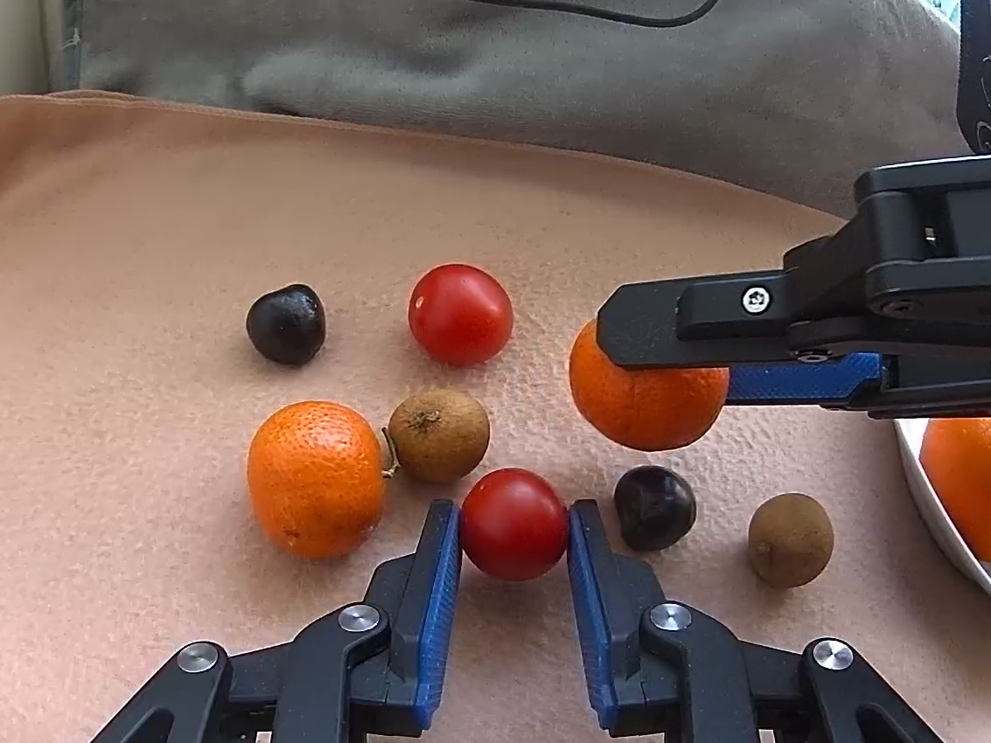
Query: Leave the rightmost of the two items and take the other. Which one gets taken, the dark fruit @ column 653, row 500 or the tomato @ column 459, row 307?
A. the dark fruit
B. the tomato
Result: B
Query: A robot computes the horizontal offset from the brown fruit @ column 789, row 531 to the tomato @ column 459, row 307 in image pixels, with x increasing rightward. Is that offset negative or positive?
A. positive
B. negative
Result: B
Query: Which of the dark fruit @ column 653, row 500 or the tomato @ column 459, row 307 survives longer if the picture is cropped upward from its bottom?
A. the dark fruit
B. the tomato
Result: B
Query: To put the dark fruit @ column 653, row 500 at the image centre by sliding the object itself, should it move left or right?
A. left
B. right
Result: A
